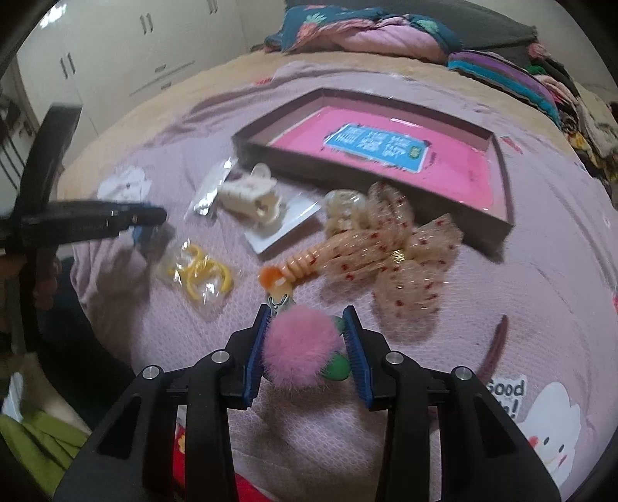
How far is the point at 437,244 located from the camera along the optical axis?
0.483 ft

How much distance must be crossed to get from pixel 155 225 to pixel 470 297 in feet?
0.925

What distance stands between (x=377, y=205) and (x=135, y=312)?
0.230 m

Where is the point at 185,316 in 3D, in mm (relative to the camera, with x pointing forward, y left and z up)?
(163, 94, -49)

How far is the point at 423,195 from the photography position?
6.71 inches

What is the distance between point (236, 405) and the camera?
61mm

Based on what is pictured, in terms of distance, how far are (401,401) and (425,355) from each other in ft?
0.320

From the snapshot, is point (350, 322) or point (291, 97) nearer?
point (350, 322)

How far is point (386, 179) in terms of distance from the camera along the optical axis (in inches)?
7.05

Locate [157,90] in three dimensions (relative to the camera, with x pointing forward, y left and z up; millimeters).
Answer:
(1477, 1380, 1507)

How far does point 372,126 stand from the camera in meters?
0.310

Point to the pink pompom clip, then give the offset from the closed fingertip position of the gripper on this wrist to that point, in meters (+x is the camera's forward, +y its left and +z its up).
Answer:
(299, 350), offset (-0.034, 0.004, -0.005)

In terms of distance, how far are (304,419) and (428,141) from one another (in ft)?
1.170

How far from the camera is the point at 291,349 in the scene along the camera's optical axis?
0.096 meters

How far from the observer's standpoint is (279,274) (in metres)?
0.167

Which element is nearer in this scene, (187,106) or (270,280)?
(270,280)

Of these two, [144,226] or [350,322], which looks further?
[144,226]

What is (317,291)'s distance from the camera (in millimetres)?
168
